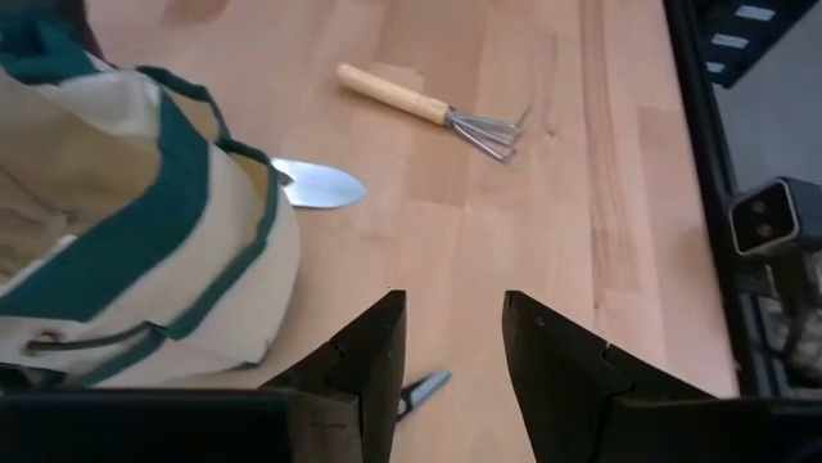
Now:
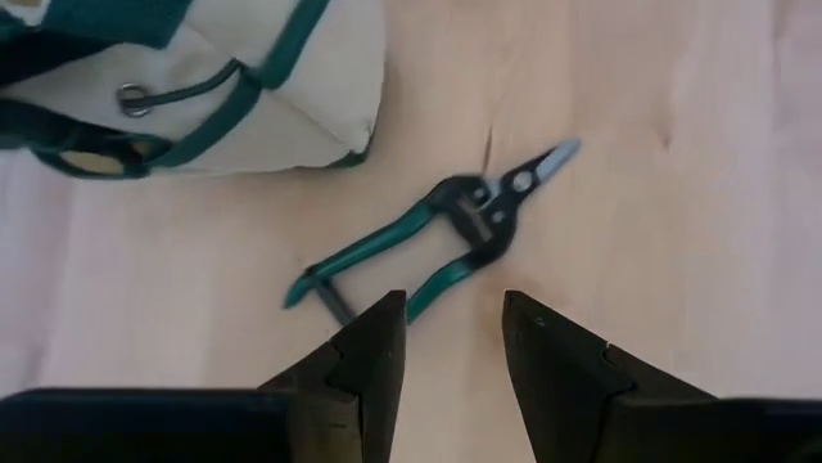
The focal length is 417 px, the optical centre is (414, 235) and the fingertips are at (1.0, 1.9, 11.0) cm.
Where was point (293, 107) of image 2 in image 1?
[195, 347]
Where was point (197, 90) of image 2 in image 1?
[105, 341]
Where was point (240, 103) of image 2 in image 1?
[142, 350]
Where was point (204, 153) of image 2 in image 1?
[106, 380]
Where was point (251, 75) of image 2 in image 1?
[159, 330]
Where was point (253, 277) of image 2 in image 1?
out of view
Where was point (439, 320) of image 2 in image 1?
out of view
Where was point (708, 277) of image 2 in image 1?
out of view
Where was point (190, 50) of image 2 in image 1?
[108, 319]
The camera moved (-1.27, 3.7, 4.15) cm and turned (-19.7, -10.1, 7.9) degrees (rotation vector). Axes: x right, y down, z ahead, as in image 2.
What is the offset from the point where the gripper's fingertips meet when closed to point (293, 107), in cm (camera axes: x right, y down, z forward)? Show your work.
Match in image 1: (195, 347)
Lens distortion: small
Corrected for the turn = (195, 347) rotated by (19.7, 10.1, -7.9) degrees = (294, 220)
Disparity in y = 220 - 107 = 113 px
Pixels from centre = 220 - 235 = -15 px
Depth = (focal length * move down - pixels from centre * move ahead) / disparity = (417 * 3.7 - (-15) * 4.15) / 113 = (1542.9 - (-62.25)) / 113 = 1605.15 / 113 = 14.2 cm
Right of the camera = (x - centre x) * depth / focal length = (293 - 414) * 14.2 / 417 = -4.1 cm
Down from the camera = (y - centre y) * depth / focal length = (107 - 235) * 14.2 / 417 = -4.4 cm
From the fingertips = (right, down, depth) - fingertips = (-4.1, -4.4, 14.2) - (1.0, 1.9, 11.0) = (-5.1, -6.3, 3.2) cm
Would closing now pinch that exact spot? no
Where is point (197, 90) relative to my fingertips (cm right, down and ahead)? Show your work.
Match in image 1: (105, 341)
Lens distortion: small
Corrected for the turn = (105, 341) rotated by (19.7, 10.1, -7.9) degrees = (221, 223)
Disparity in y = 223 - 90 = 133 px
Pixels from centre = 223 - 235 = -12 px
Depth = (focal length * move down - pixels from centre * move ahead) / disparity = (417 * 3.7 - (-12) * 4.15) / 133 = (1542.9 - (-49.8)) / 133 = 1592.7 / 133 = 12.0 cm
Right of the camera = (x - centre x) * depth / focal length = (197 - 414) * 12.0 / 417 = -6.2 cm
Down from the camera = (y - centre y) * depth / focal length = (90 - 235) * 12.0 / 417 = -4.2 cm
From the fingertips = (right, down, depth) - fingertips = (-6.2, -4.2, 12.0) - (1.0, 1.9, 11.0) = (-7.2, -6.1, 1.0) cm
Would closing now pinch that exact spot? no
